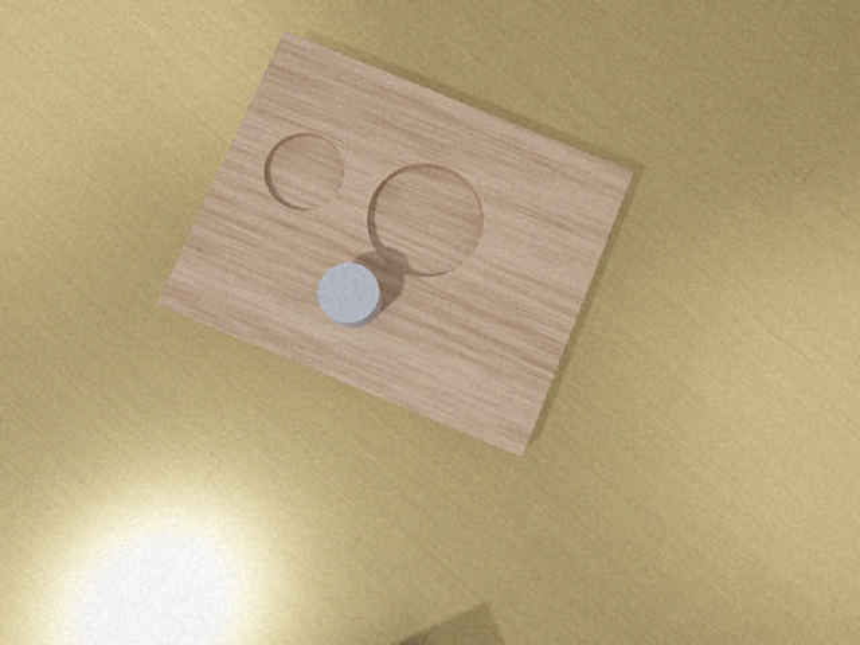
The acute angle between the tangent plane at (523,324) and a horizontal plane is 0 degrees.
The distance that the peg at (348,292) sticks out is 2 centimetres.
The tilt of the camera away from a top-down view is 7 degrees.
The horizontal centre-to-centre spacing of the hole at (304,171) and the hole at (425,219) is 5 centimetres.
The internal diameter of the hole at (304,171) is 3 centimetres.
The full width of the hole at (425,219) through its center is 5 centimetres.
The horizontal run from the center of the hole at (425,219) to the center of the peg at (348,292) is 4 centimetres.
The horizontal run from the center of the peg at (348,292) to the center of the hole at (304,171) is 6 centimetres.
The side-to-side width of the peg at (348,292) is 2 centimetres.
